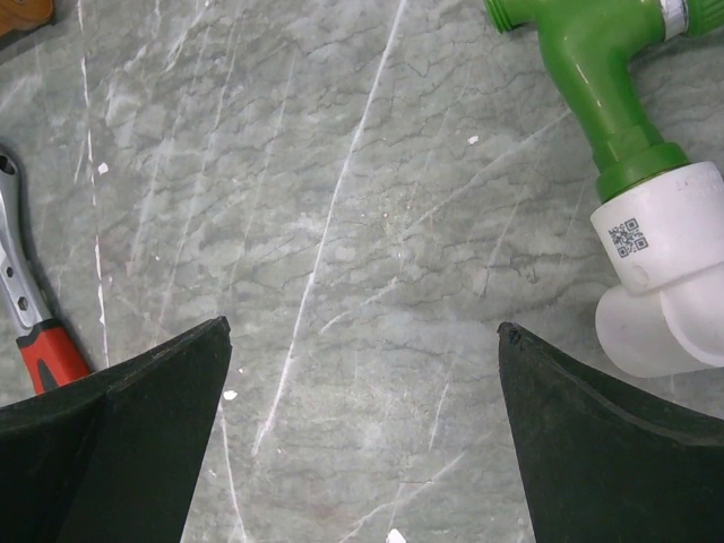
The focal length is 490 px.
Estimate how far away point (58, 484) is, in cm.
7.2
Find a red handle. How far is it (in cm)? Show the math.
Location: (54, 362)
Opposite edges: (26, 364), (73, 344)
Span in the image = √((73 − 26)² + (364 − 344)²) = 51 px
Actual span ≈ 3.0 cm
Depth = focal length × actual span ÷ span in the image = 490 × 3.0 ÷ 51 = 28.8 cm
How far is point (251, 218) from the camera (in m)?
0.239
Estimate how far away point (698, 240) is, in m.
0.135
